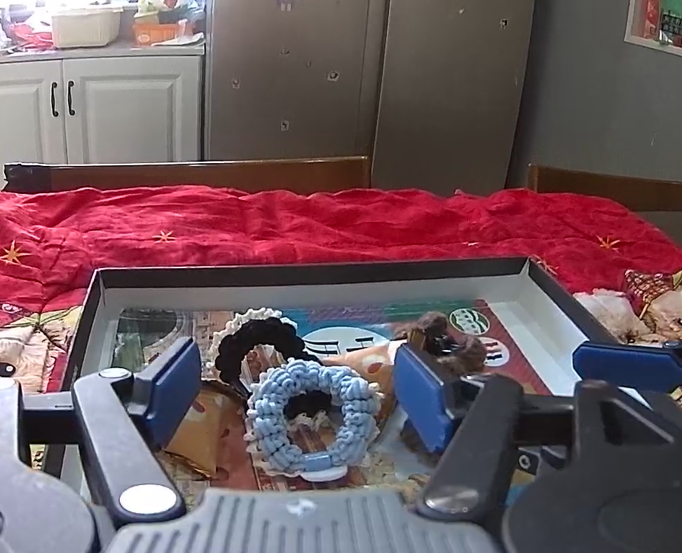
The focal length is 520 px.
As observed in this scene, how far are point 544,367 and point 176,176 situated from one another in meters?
0.484

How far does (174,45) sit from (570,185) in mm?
1326

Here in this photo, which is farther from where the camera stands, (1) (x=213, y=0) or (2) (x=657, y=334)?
(1) (x=213, y=0)

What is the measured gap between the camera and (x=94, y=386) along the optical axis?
0.094 meters

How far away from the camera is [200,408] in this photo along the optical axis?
8.98 inches

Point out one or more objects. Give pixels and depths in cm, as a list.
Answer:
- black scrunchie (256, 343): 27.9 cm
- shallow black-rimmed box (309, 269): 35.1 cm
- light blue knitted scrunchie (312, 413): 25.7 cm

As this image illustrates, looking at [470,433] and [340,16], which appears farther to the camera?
[340,16]

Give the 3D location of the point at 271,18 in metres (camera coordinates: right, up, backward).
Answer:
(-0.165, 0.633, -1.164)

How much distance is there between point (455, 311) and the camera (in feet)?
1.224

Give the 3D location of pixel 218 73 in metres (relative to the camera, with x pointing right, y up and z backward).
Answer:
(-0.303, 0.502, -1.202)

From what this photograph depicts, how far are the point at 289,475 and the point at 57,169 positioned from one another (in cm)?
50.6

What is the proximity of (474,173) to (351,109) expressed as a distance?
444 millimetres

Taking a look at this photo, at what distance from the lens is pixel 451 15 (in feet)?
4.161

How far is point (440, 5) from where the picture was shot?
1.247m

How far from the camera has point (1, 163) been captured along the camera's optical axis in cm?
145.8

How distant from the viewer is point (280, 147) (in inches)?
52.90

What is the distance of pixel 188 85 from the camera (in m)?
1.518

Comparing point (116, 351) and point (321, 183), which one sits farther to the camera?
point (321, 183)
